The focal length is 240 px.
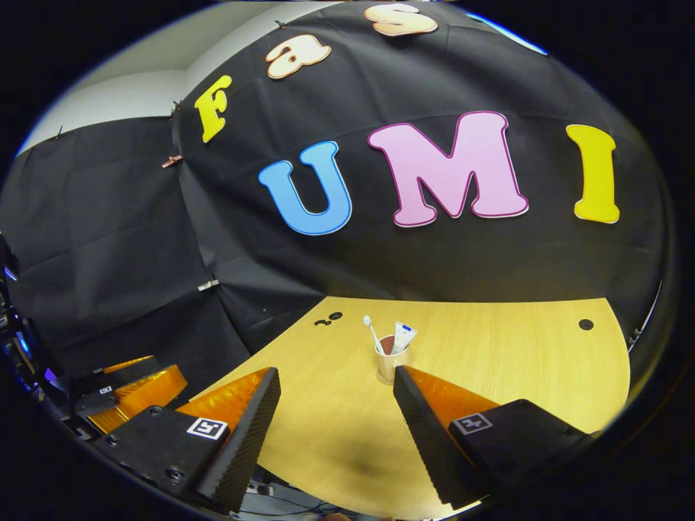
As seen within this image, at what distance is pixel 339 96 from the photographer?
468 mm

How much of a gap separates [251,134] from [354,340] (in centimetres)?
85.0

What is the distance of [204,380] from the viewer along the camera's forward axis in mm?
896

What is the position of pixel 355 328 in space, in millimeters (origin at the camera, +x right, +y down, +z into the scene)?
(28, 262, 763)

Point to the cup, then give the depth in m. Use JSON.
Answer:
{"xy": [390, 364], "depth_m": 0.462}

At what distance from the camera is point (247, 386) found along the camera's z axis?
0.343 ft

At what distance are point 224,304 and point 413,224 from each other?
0.987 m

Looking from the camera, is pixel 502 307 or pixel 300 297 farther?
pixel 300 297

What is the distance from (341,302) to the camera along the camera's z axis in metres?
0.944

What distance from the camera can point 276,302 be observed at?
1.059 metres

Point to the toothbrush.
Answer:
(368,322)

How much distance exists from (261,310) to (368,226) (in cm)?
73.6

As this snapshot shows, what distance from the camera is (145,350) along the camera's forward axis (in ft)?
2.342

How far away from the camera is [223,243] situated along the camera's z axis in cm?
98.2

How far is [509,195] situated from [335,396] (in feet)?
2.299

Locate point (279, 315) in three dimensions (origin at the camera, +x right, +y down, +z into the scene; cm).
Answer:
(-33.3, 31.1, 108.2)

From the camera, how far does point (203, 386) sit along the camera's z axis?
87.6cm

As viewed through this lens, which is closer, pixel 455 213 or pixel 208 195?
pixel 455 213

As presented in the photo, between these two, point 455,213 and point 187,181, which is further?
point 187,181
